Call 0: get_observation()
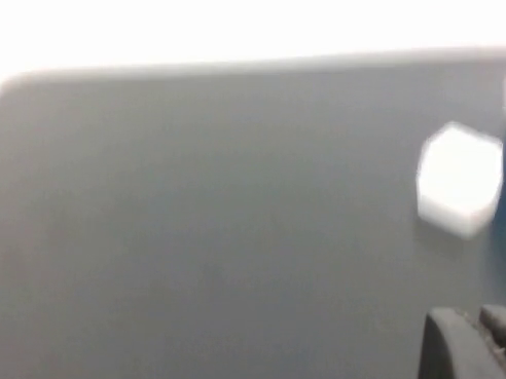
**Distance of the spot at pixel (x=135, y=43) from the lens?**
about 0.571 m

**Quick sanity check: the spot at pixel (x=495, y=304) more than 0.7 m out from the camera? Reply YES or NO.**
NO

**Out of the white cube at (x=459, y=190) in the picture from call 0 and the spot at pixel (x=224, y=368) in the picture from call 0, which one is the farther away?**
the white cube at (x=459, y=190) in the picture from call 0

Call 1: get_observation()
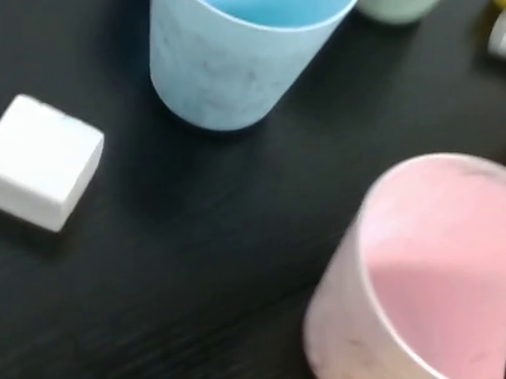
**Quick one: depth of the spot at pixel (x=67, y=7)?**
about 0.361 m

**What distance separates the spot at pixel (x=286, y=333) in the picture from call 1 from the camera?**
about 0.300 m

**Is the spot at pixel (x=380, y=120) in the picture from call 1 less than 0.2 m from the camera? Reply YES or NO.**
NO

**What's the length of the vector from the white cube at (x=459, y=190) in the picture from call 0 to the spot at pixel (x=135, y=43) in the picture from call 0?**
about 0.330 m

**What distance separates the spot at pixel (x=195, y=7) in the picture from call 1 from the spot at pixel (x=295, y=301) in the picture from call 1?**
about 0.126 m

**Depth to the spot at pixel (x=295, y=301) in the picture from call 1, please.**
about 0.308 m

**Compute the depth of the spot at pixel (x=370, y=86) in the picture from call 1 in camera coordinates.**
about 0.384 m

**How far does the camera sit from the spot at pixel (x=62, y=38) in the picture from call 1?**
about 0.350 m

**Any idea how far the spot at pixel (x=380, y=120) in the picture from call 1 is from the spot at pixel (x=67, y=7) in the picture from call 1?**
about 0.161 m

